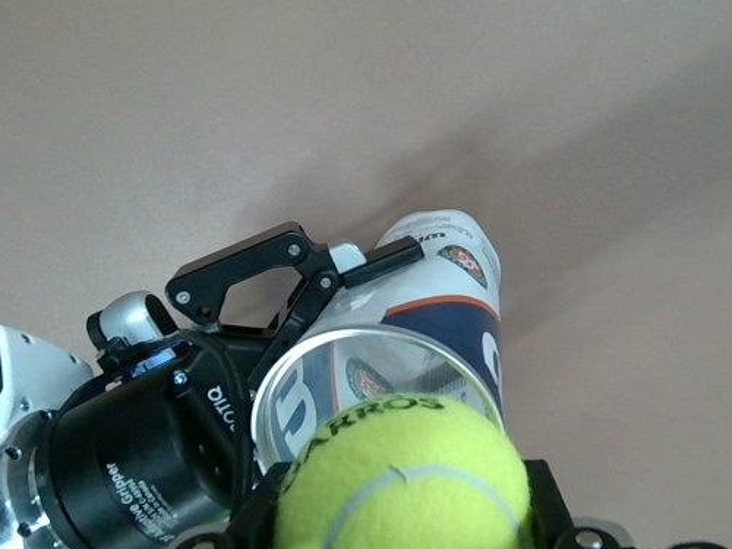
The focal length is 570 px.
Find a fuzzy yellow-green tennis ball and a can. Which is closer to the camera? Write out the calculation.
Fuzzy yellow-green tennis ball: at (403, 524), depth ~ 11.7 cm
Can: at (416, 330), depth ~ 19.5 cm
Comparison: 11.7 < 19.5
Closer to the camera: fuzzy yellow-green tennis ball
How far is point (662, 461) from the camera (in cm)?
42.5
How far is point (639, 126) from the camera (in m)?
0.349
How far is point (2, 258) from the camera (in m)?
0.418
